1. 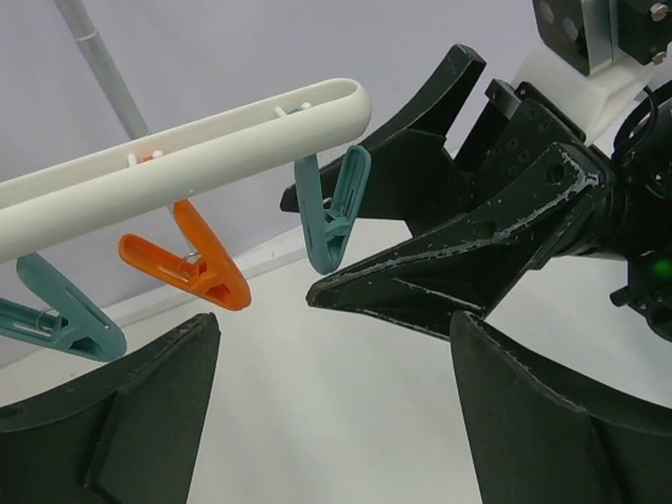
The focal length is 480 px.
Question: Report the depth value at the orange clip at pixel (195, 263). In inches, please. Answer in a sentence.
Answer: I'd say 7in.

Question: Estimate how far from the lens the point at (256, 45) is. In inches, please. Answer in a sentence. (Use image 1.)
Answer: The depth is 22in.

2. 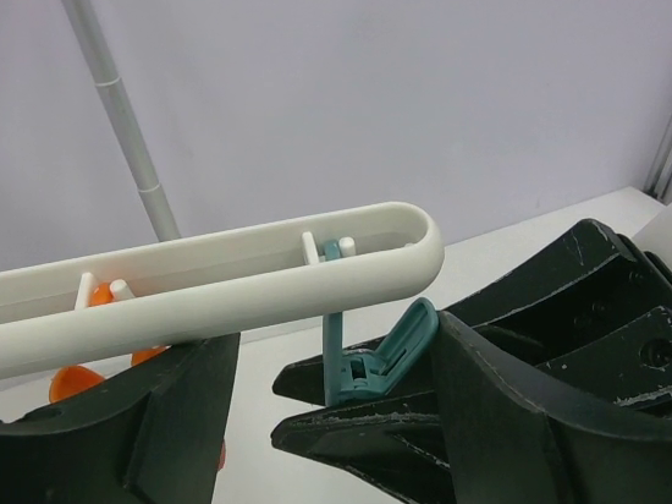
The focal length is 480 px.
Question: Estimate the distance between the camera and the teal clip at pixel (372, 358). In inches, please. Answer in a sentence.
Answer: I'd say 6in.

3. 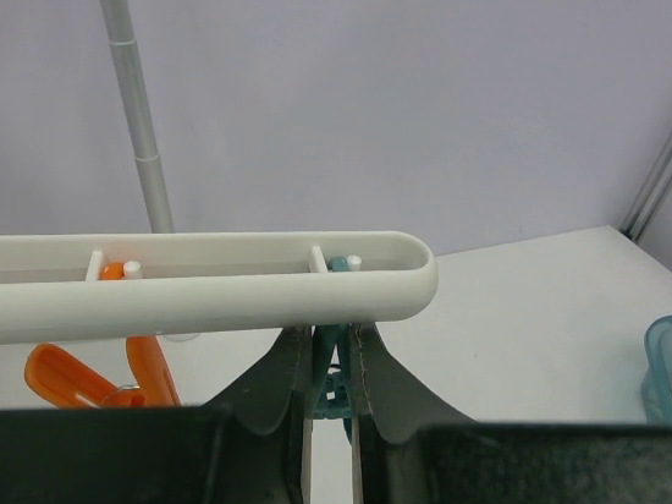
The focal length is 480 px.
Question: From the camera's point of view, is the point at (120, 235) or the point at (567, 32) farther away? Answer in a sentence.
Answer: My answer is the point at (567, 32).

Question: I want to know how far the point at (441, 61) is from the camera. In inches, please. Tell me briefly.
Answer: 23in or so.

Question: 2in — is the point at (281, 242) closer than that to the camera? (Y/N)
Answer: N

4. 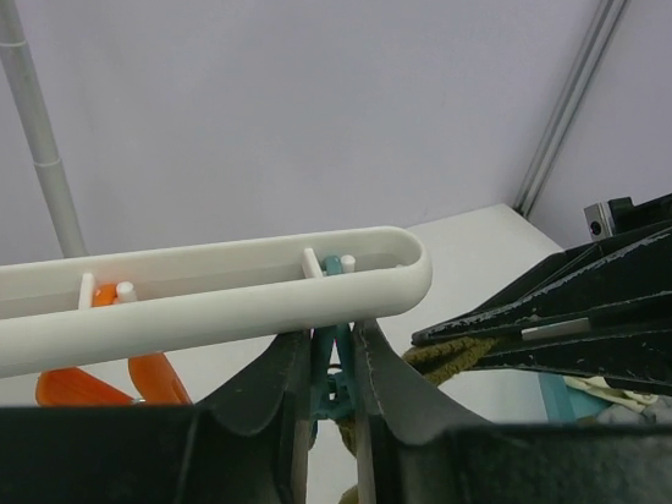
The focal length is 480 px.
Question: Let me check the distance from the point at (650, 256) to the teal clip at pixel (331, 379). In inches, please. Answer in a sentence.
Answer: That's roughly 4in.

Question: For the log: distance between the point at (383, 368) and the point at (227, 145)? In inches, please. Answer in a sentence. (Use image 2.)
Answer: I get 17in.

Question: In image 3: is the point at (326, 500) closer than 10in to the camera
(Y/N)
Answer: N

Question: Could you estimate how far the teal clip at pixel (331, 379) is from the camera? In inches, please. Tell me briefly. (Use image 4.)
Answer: Approximately 5in.

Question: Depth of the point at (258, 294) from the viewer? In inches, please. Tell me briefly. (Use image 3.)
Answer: Estimated at 4in.

